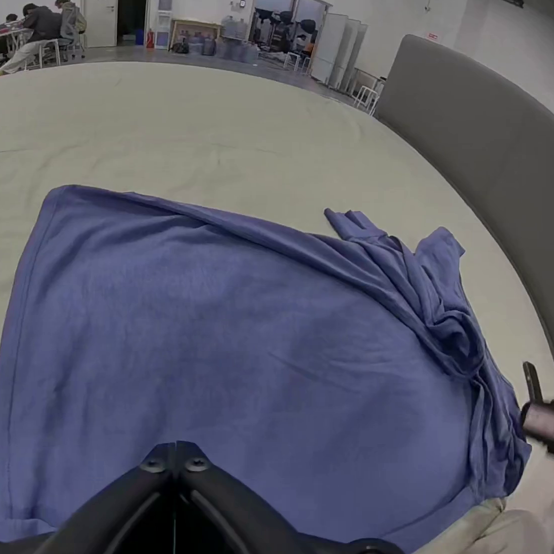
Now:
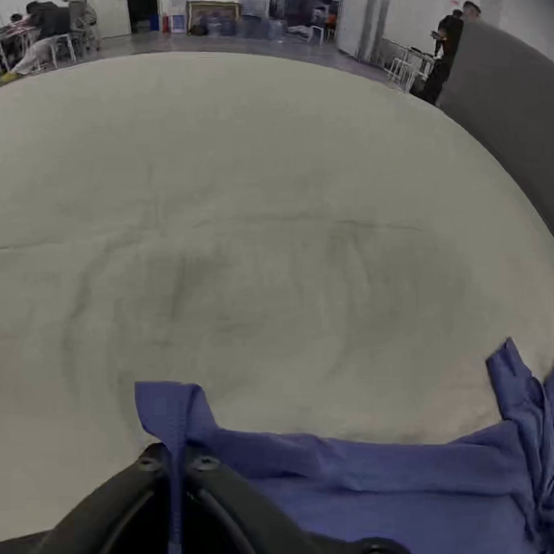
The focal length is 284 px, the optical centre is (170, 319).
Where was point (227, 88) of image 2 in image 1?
[170, 85]
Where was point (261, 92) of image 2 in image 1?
[195, 88]
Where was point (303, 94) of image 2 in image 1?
[229, 90]
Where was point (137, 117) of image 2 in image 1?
[99, 97]
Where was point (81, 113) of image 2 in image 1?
[61, 94]
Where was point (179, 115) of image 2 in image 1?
[128, 97]
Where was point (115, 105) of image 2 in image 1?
[86, 91]
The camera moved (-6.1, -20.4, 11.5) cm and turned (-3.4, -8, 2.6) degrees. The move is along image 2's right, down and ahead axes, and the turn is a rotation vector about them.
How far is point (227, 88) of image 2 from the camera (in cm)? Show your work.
Same point in image 1: (170, 85)
Lens distortion: too large to triangulate
Estimated depth ≈ 42.8 cm
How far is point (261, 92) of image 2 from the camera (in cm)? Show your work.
Same point in image 1: (195, 88)
Lens distortion: too large to triangulate
Estimated depth ≈ 42.0 cm
